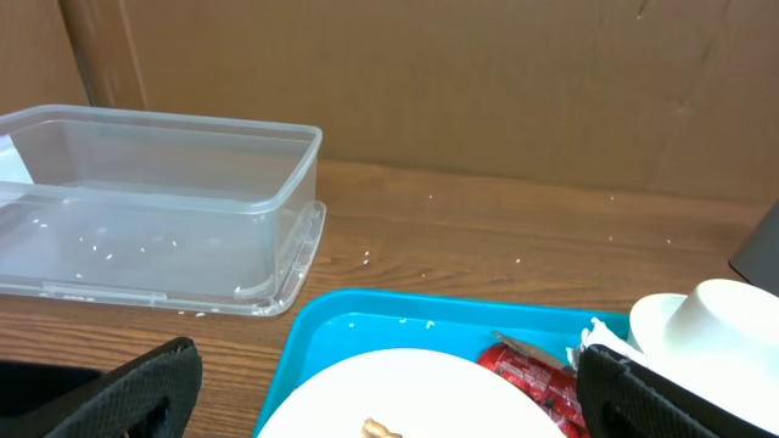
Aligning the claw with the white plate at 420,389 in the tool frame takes 0.020 metres to the right and 0.144 metres down.
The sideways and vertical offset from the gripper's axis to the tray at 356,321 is 0.028 metres to the left and 0.148 metres down.
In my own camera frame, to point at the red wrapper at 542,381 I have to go down.
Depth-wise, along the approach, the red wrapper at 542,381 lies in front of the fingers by 0.126 metres.
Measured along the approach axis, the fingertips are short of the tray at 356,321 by 0.188 metres.
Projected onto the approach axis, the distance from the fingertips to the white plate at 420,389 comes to 0.114 metres.
